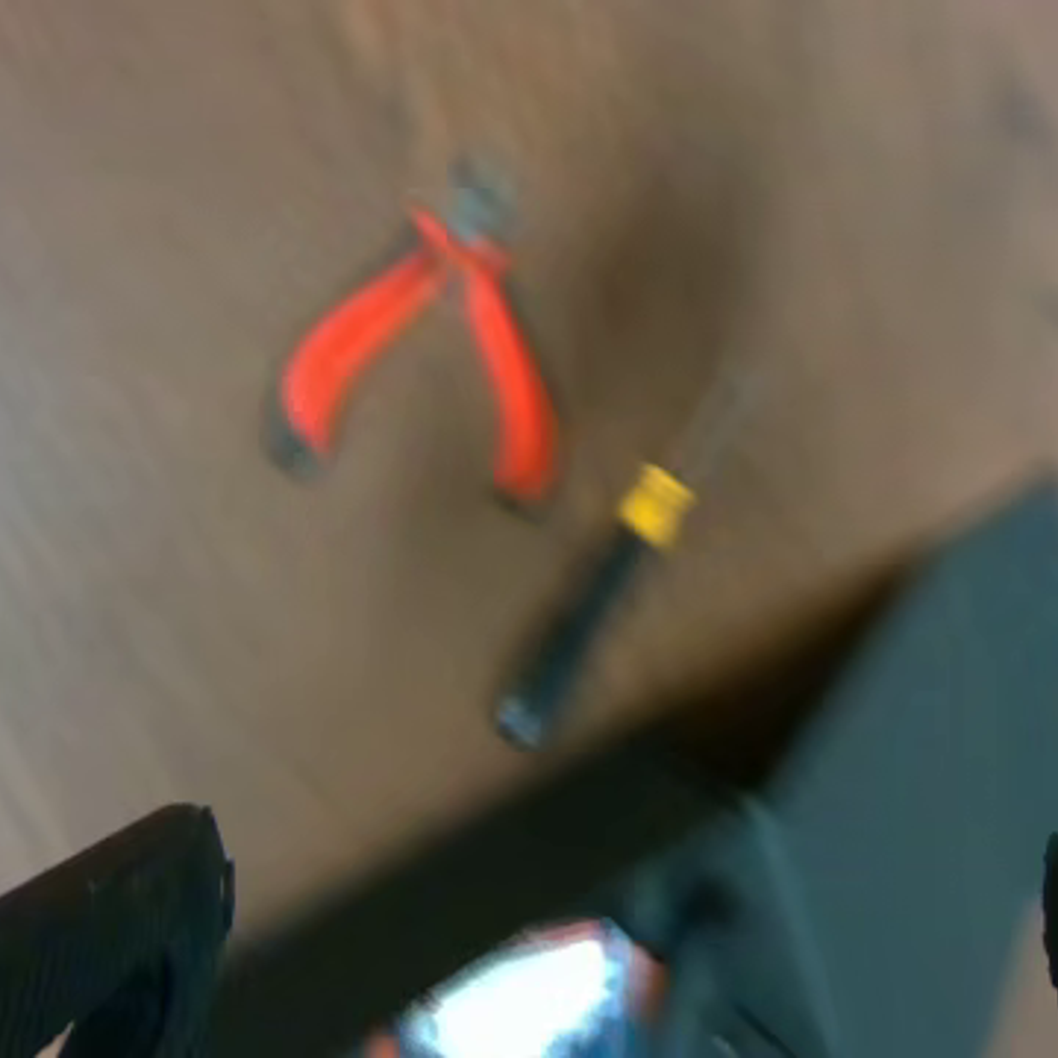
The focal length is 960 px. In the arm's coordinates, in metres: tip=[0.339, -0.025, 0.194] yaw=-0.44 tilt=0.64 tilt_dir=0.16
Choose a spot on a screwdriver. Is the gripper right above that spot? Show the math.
Screwdriver: at (656, 501)
Spot straight below the gripper: (260, 576)
Gap right in the image ≈ 0.127 m
Gap up in the image ≈ 0.018 m
Image right, in the arm's axes = (cos(yaw), sin(yaw)) = (cos(-0.44), sin(-0.44)) = (0.905, -0.426)
Image up, in the arm's axes = (-sin(yaw), cos(yaw)) = (0.426, 0.905)
Move = gap right × image right + gap up × image up = 0.127 × (0.905, -0.426) + 0.018 × (0.426, 0.905) = (0.123, -0.038) m
Goal = tip + move = (0.339, -0.025) + (0.123, -0.038) = (0.462, -0.063) m
Distance to move = √(0.123² + (-0.038)²) = 0.129 m
Lined up (within 0.02 m)? 0.129 ≥ 0.02, so no
